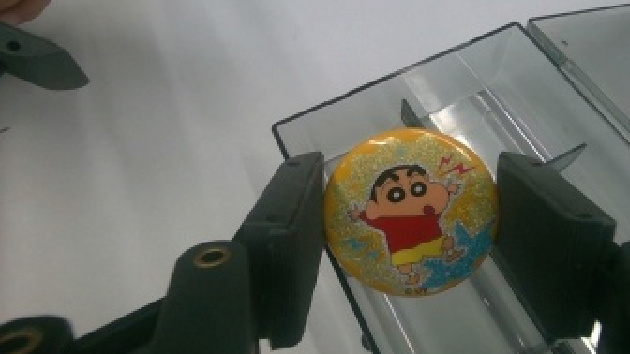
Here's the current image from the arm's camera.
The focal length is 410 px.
In this image, is the round yellow cartoon badge narrower than 1 cm? Write 1 for yes and 0 for no.
0
From where this photo was taken, how far away is the round yellow cartoon badge?
8.3 cm
